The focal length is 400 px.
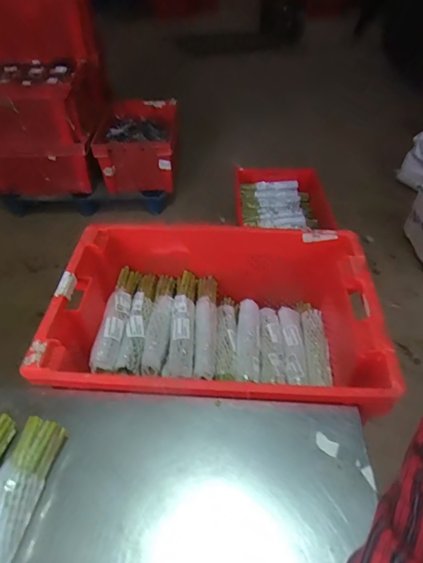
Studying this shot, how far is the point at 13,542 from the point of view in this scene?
0.490m

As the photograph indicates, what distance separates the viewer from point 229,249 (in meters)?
1.016

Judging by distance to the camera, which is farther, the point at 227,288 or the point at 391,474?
the point at 391,474

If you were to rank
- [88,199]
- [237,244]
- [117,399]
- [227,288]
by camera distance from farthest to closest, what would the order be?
[88,199] → [227,288] → [237,244] → [117,399]

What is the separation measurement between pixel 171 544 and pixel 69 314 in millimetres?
455

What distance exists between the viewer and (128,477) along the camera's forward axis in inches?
22.46

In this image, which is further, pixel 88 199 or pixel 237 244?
pixel 88 199

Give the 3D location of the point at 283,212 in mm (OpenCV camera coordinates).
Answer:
(427, -410, 2365)

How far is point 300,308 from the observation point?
3.642 ft

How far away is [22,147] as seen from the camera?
7.379 ft

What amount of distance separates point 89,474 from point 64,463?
0.043 metres

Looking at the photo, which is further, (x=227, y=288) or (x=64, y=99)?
(x=64, y=99)

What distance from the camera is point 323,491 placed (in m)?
0.546

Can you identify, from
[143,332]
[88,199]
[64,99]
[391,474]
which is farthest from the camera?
[88,199]

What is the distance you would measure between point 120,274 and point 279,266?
1.342 ft

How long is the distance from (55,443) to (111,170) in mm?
2120

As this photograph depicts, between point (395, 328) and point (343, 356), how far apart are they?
1.620 m

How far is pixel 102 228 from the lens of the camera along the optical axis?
0.972 meters

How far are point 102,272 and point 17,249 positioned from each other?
1.583 m

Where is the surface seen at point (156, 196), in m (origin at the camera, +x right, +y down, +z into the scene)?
(-0.371, -0.571, 2.692)

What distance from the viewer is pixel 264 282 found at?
3.565 ft

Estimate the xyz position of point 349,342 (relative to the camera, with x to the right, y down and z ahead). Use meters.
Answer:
(0.254, 0.112, 0.737)

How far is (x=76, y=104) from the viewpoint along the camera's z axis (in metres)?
2.095
